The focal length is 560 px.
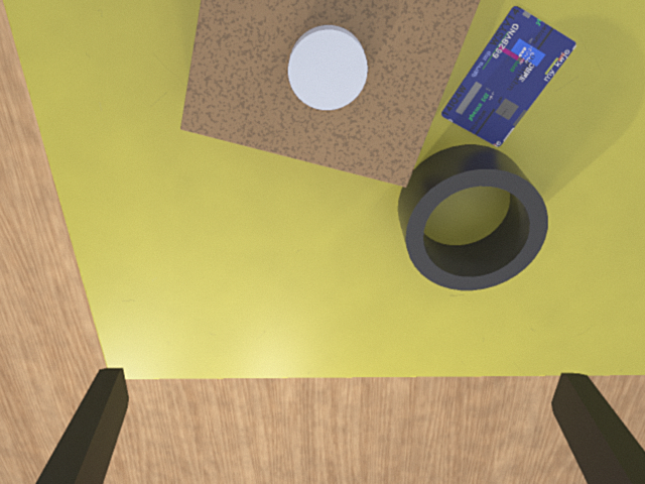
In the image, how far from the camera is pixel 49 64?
1.303 feet

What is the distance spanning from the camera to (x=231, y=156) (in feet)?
1.427

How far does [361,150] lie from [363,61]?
6.6 cm

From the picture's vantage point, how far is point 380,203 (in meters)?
0.456

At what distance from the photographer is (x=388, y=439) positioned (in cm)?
176.2

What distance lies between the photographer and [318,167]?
1.445 ft

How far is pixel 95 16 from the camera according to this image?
0.382 metres

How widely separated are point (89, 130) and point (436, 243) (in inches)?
11.48

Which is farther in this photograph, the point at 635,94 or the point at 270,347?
the point at 270,347

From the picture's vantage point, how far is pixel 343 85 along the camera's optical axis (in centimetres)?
34.8

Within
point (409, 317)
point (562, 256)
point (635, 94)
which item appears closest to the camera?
point (635, 94)

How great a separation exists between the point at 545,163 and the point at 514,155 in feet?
0.084

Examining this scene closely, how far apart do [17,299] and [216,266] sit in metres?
1.252

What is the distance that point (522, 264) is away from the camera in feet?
1.410

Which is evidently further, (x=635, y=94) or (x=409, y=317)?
(x=409, y=317)

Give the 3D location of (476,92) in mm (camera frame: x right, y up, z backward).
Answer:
(111, 108, -411)

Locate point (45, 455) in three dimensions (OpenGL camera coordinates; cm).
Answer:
(-91.3, -70.4, -180.4)
